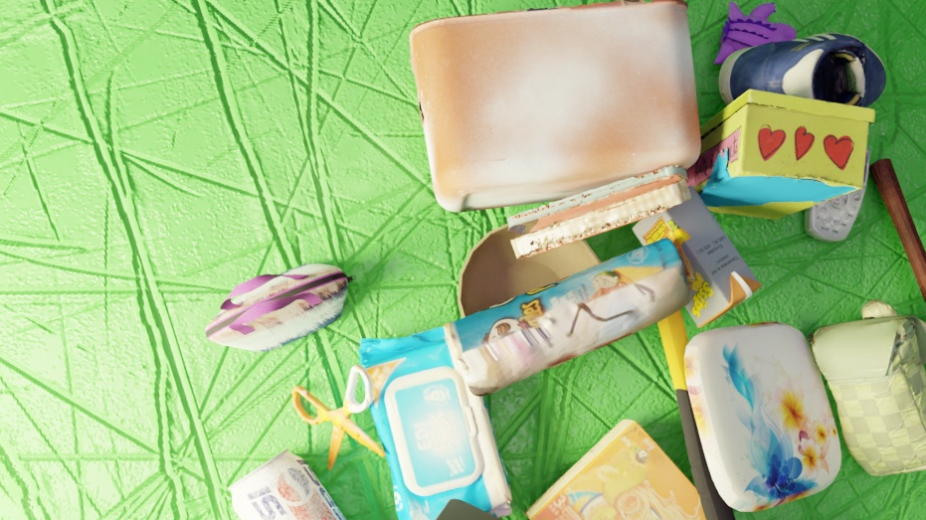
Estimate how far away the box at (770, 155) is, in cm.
89.0
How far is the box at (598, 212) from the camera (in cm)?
85.9
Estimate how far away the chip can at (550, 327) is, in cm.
86.0
